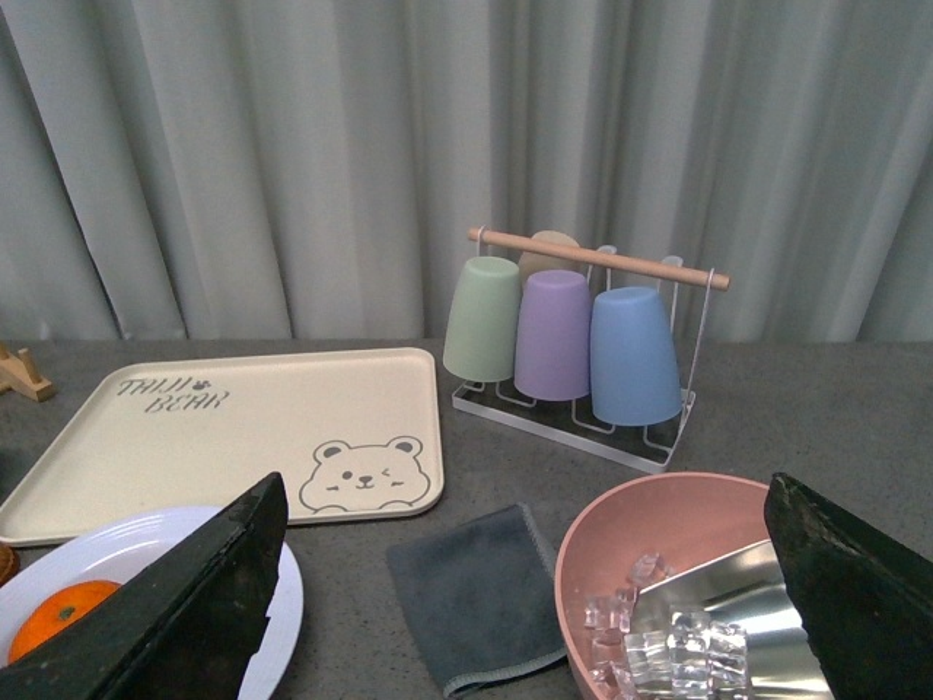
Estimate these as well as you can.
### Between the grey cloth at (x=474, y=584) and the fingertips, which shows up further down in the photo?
the grey cloth at (x=474, y=584)

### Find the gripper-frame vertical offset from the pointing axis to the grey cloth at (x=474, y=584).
down 28.9 centimetres

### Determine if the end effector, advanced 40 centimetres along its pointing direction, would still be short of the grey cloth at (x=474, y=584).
no

